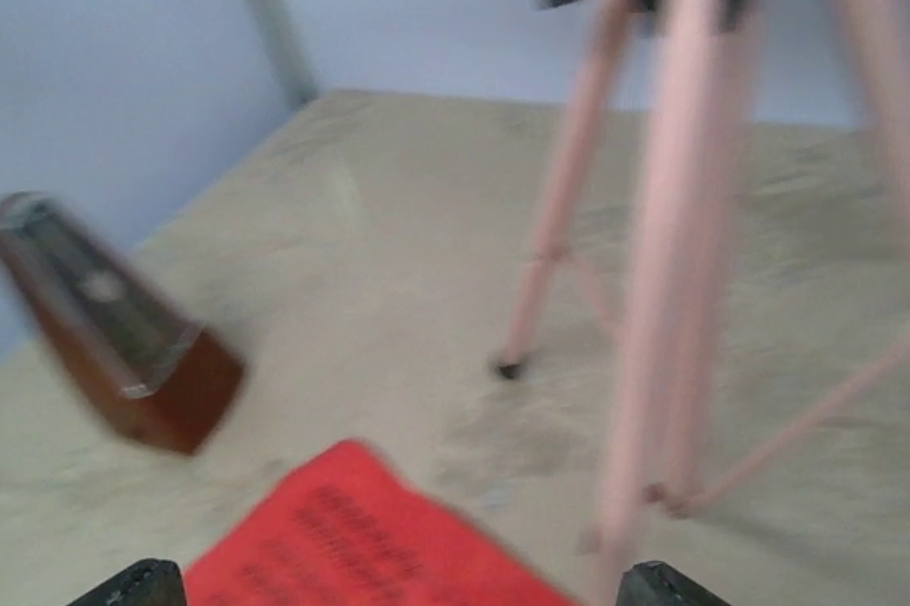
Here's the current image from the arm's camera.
Operator: If a wipe transition reveals the image starting from the left edge, is the gripper revealed before or after the brown metronome? Answer in JSON.
Robot: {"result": "after"}
Operator: To make the centring error on the brown metronome worse, should the camera be rotated left or right? Answer in JSON.
Robot: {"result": "right"}
